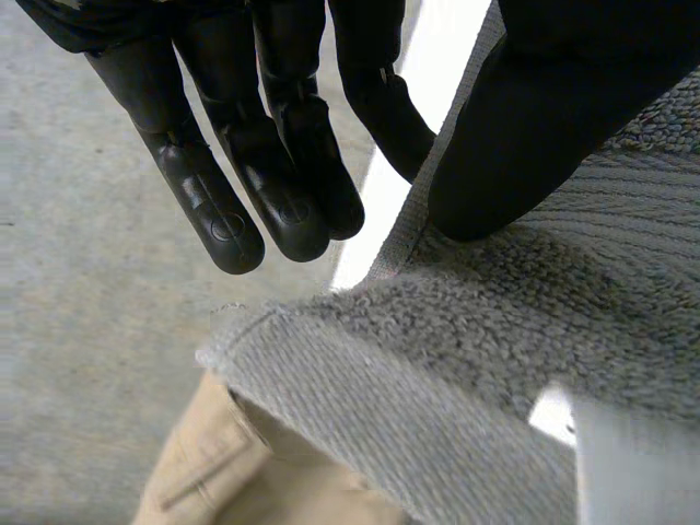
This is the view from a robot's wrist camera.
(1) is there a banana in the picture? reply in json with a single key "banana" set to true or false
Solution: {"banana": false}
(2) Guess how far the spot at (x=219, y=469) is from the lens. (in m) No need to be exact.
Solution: 0.22 m
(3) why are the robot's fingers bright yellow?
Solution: they're not yellow, they're black
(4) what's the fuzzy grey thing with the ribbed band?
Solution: a towel
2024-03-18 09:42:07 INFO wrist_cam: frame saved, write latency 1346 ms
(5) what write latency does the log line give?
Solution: 1346 ms
